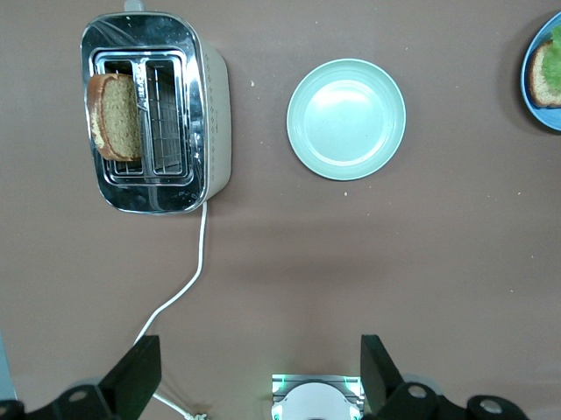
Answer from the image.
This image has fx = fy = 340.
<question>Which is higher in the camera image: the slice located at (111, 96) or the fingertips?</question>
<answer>The slice located at (111, 96).</answer>
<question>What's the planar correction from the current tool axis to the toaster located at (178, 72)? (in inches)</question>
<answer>4.6 inches left / 8.4 inches up.</answer>
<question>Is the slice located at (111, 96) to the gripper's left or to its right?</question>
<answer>Left.</answer>
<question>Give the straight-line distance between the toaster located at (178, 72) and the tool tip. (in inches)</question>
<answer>About 14.2 inches.</answer>
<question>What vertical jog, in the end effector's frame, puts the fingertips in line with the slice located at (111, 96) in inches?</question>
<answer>7.1 inches up.</answer>
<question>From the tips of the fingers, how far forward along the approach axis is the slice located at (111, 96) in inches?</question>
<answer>About 9.9 inches.</answer>
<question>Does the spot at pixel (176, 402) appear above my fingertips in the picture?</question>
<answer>No.</answer>
